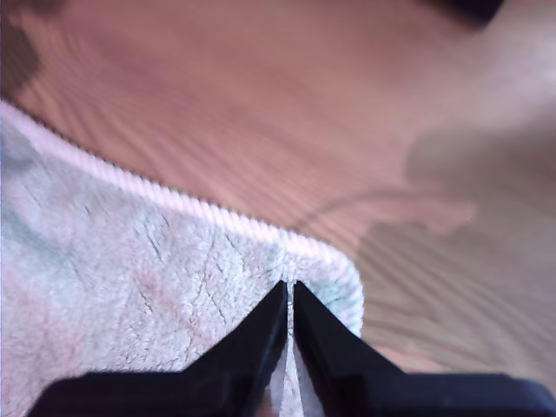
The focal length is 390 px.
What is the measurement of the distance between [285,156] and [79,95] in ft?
0.426

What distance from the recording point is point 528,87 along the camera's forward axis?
213 millimetres

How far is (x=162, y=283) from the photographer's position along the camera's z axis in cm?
22.5

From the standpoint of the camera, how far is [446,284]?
211 millimetres

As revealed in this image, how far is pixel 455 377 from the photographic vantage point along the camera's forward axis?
57mm

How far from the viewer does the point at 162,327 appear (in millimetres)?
223

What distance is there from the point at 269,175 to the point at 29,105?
0.503ft

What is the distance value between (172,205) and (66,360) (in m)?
0.107

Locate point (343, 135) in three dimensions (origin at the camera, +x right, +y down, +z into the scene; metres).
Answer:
(0.034, -0.042, 0.221)

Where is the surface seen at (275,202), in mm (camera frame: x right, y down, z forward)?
(-4, -4, 222)

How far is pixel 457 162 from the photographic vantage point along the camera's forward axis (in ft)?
0.703

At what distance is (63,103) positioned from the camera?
0.237 meters

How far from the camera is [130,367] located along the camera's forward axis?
223 millimetres

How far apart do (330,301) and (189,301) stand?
0.079m

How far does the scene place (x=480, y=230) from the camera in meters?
0.211

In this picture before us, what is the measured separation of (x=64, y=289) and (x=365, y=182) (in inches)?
7.20

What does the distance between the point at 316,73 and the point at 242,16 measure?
0.055m

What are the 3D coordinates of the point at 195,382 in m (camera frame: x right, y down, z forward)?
(-0.012, 0.024, 0.056)

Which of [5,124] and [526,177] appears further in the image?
[5,124]
